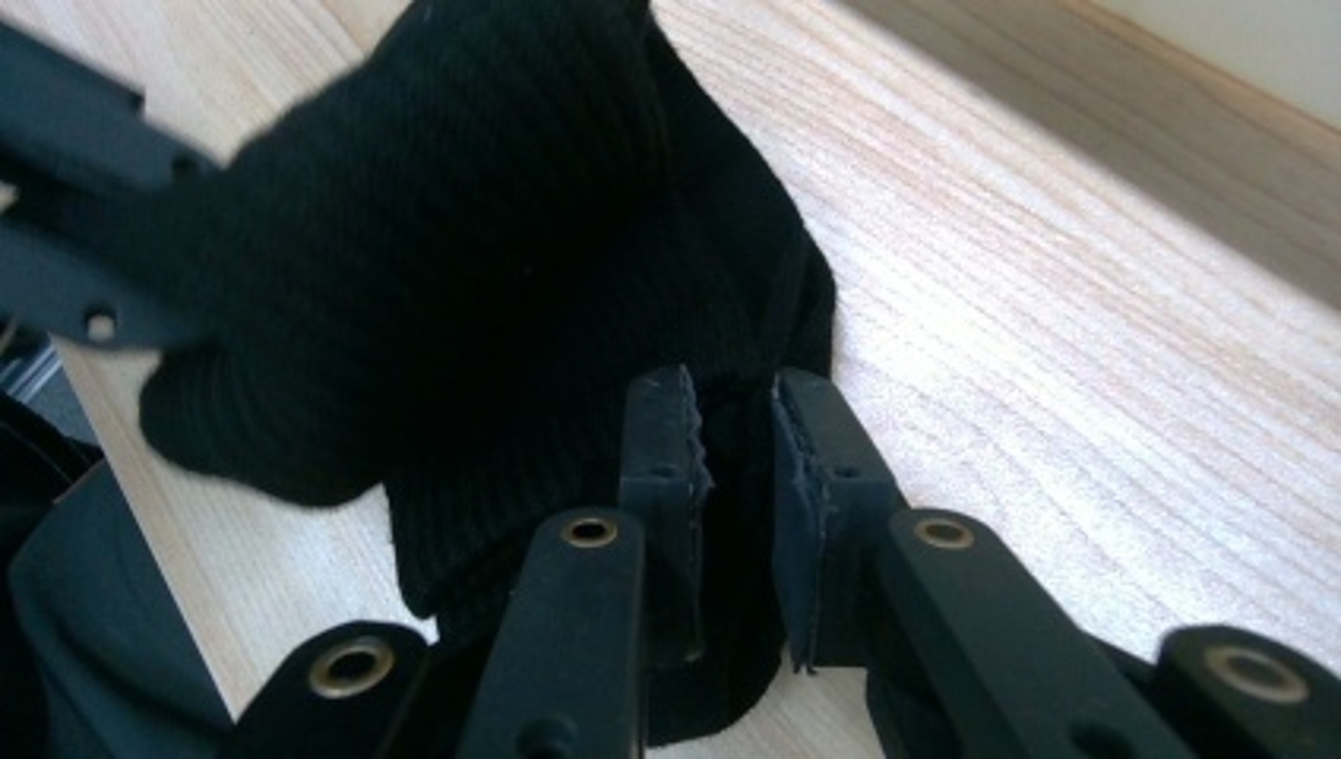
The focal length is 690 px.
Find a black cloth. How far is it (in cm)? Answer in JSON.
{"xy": [501, 232], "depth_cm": 8.1}
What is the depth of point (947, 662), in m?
0.05
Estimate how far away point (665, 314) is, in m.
0.10
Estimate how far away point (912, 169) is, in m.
0.13
